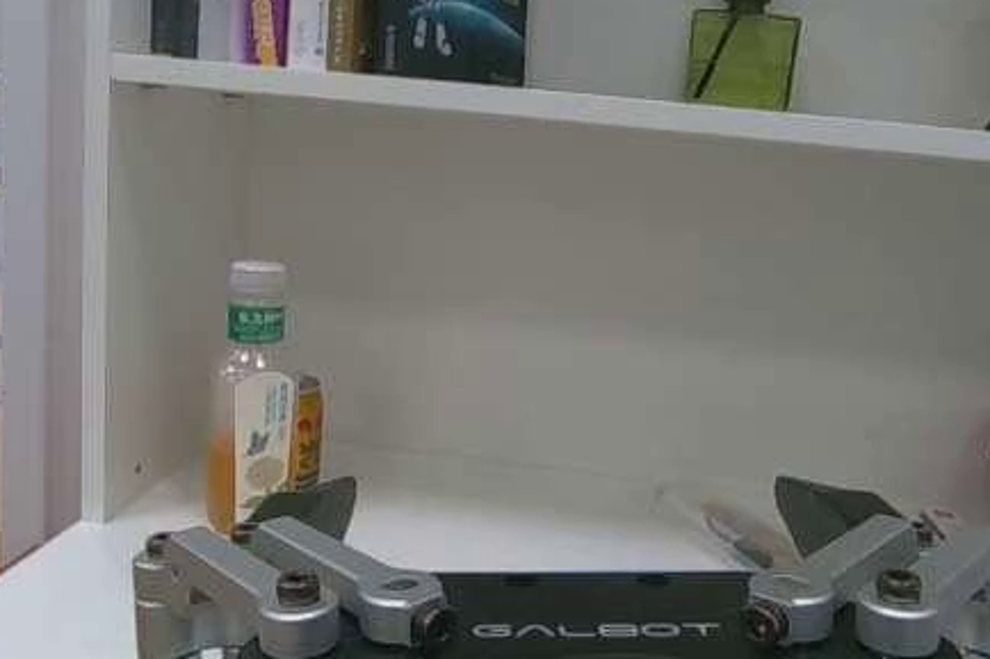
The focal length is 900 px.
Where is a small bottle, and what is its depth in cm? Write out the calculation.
Pixel: (758, 58)
Edges: (692, 36), (797, 47)
Apparent size = sqrt((797 - 692)^2 + (47 - 36)^2) = 106 px
Real size ≈ 8.4 cm
Depth = focal length * real size / apparent size = 900 * 8.4 / 106 = 71.3 cm
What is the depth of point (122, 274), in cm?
63.2
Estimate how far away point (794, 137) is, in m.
0.518
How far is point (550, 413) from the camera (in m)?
0.834
